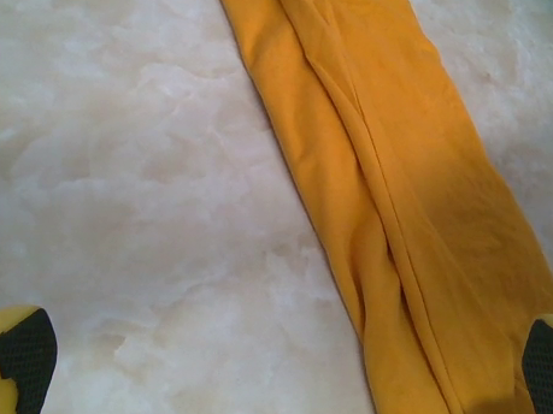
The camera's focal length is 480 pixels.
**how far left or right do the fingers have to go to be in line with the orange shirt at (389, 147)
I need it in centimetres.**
right 6.5

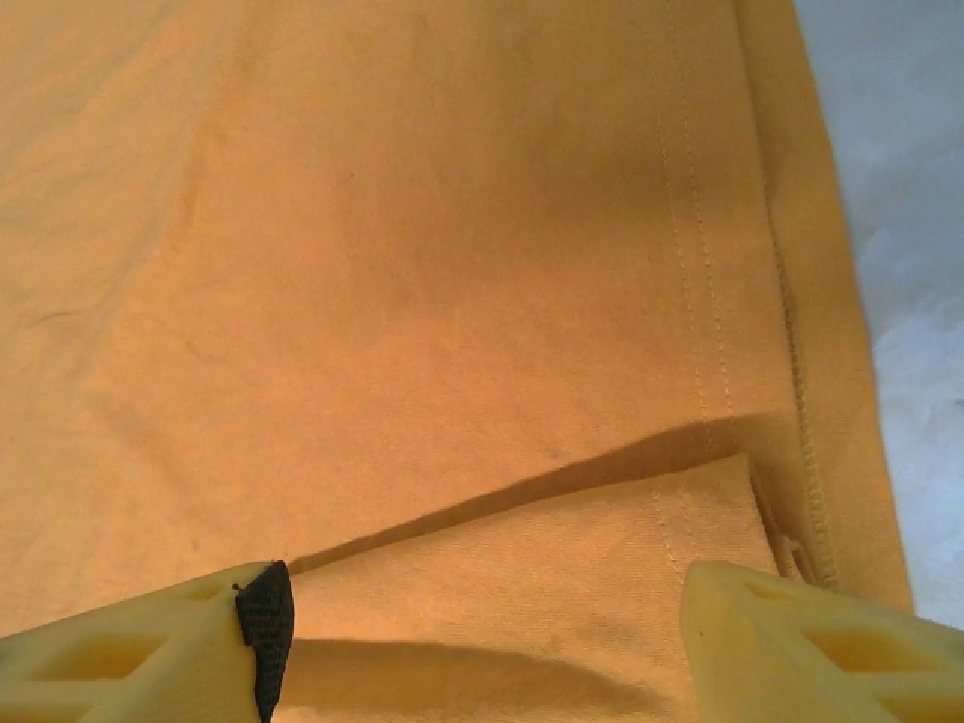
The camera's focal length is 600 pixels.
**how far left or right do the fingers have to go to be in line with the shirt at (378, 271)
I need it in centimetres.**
left 3.3

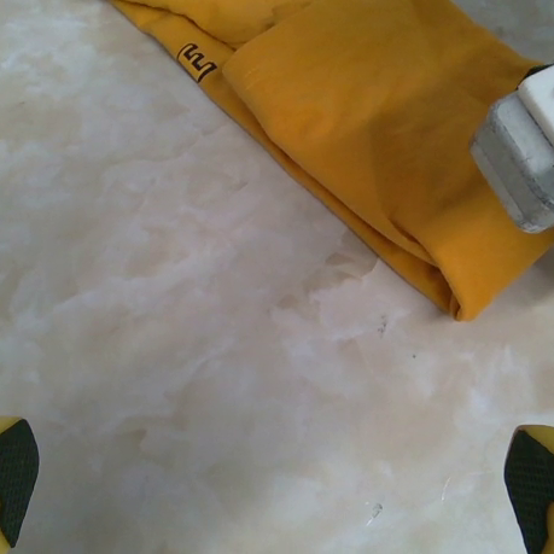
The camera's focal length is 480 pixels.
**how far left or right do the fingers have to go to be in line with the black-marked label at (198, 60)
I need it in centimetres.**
left 4.7

